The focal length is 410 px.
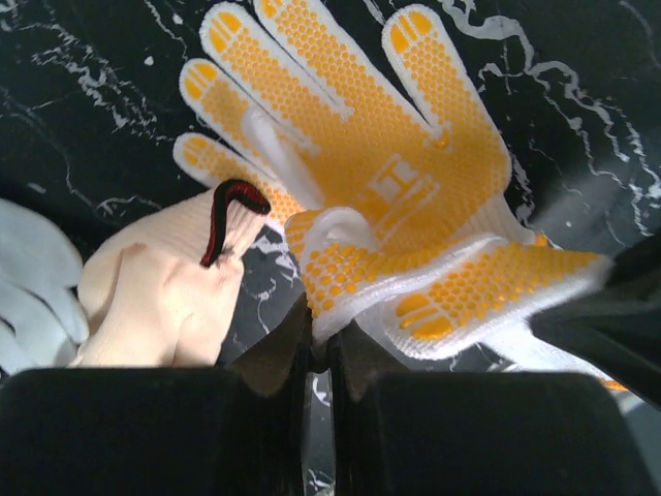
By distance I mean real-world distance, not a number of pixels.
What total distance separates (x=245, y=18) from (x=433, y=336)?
0.600 ft

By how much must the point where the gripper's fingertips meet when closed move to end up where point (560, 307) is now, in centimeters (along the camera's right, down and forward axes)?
(10.1, 0.5, 2.0)

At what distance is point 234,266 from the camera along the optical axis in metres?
0.247

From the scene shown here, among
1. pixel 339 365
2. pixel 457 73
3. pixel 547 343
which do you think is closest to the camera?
pixel 339 365

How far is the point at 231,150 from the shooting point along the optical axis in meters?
0.229

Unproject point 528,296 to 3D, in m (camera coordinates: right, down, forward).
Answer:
(0.075, 0.016, 0.146)

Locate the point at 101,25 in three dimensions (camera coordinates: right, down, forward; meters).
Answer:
(-0.117, -0.120, 0.213)

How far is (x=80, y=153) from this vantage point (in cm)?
23.3

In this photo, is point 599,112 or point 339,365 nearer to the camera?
point 339,365

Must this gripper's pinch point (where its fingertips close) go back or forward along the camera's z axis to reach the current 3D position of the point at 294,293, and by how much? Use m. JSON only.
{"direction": "forward", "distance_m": 0.112}

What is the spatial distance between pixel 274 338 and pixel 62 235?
0.195 m

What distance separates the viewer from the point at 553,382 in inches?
1.32

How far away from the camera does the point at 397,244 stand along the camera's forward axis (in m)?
0.241

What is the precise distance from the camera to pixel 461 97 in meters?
0.219

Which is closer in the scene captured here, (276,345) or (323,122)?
(276,345)

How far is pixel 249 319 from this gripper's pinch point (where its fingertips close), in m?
0.130

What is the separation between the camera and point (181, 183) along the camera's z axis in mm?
239

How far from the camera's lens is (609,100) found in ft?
0.744

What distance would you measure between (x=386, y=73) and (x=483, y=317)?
144 millimetres

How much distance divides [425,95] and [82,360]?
250 millimetres

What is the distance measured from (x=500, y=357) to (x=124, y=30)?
305 mm

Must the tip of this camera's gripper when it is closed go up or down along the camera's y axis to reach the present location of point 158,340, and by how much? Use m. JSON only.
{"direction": "down", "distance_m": 0.036}

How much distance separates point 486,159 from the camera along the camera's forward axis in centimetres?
22.6

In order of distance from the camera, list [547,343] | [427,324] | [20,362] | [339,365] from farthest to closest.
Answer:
[20,362], [547,343], [427,324], [339,365]

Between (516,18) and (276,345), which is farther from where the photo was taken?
(516,18)

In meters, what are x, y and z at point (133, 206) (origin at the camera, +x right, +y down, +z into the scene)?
(-0.114, -0.027, 0.243)

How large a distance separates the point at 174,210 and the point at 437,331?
15.7 cm
